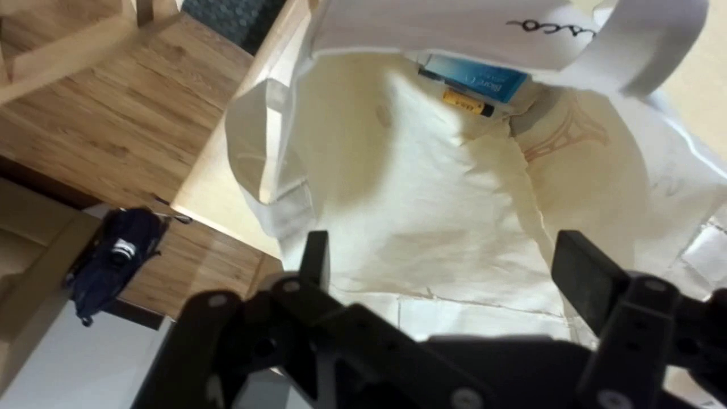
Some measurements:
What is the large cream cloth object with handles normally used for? Carrying things
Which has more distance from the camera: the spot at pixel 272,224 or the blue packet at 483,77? The blue packet at 483,77.
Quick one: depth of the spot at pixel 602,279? ~130 mm.
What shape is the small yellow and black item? It is a small, thin cylinder.
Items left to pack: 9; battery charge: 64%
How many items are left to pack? There are 9 items left to pack.
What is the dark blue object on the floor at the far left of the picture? A backpack or bag
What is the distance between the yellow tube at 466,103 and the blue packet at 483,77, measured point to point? ~43 mm.
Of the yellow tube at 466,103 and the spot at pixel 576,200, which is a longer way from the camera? The yellow tube at 466,103.
